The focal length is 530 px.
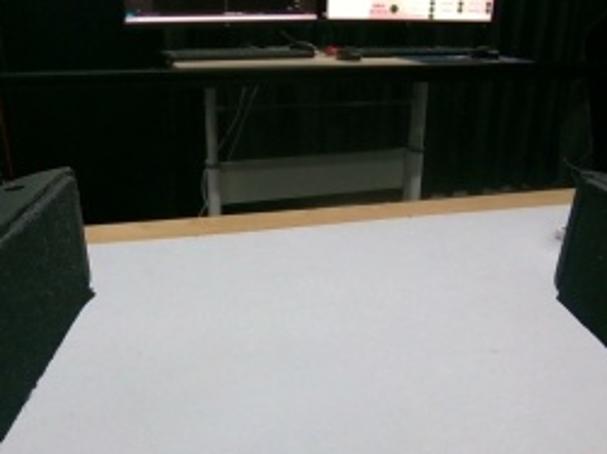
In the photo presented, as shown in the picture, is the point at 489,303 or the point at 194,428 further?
the point at 489,303

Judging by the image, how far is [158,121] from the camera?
2.042 m

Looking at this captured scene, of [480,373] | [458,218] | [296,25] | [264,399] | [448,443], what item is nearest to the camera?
[448,443]

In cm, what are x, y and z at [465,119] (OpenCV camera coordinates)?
(76.9, -51.2, 251.6)

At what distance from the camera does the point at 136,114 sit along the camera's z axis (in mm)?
2015

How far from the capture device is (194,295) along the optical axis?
36.4 centimetres

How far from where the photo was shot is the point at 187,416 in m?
0.252

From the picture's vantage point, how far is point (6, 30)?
1809 millimetres

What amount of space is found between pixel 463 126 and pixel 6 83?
2.048 metres

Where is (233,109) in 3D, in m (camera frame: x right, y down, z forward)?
(-0.286, -0.476, 2.114)

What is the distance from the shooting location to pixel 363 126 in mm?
2290

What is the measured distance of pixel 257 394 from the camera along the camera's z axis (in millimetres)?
268

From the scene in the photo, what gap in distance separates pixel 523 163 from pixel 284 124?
127.4 centimetres

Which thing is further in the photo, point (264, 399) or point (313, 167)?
point (313, 167)

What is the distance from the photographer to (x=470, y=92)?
247.4 centimetres

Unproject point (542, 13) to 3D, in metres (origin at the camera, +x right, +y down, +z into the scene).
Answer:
(1.078, -0.966, 2.377)

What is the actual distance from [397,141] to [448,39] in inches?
18.87

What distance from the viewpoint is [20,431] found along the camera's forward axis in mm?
240

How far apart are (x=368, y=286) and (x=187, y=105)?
1.815 meters

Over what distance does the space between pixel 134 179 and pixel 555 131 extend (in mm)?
2009

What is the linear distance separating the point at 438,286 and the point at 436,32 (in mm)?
1889

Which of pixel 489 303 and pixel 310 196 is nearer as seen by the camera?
pixel 489 303

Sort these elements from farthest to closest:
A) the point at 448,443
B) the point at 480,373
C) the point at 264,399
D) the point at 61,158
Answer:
the point at 61,158 → the point at 480,373 → the point at 264,399 → the point at 448,443
